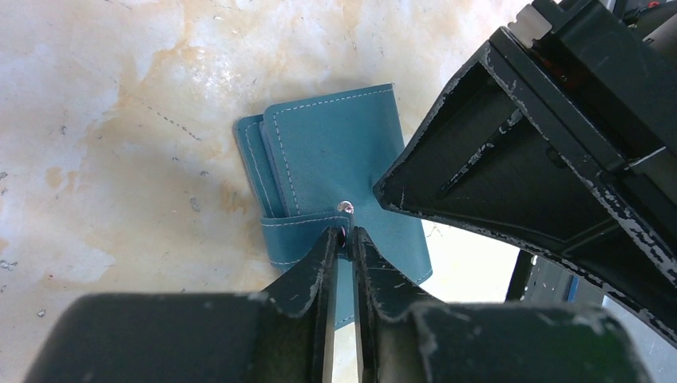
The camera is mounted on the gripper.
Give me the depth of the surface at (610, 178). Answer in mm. 83 mm.
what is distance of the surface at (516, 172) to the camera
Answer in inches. 4.4 in.
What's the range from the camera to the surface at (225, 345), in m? 0.030 m.
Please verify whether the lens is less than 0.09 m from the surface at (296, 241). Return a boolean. False
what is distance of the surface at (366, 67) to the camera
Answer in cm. 17.9 cm.
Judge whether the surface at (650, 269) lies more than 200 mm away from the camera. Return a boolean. False
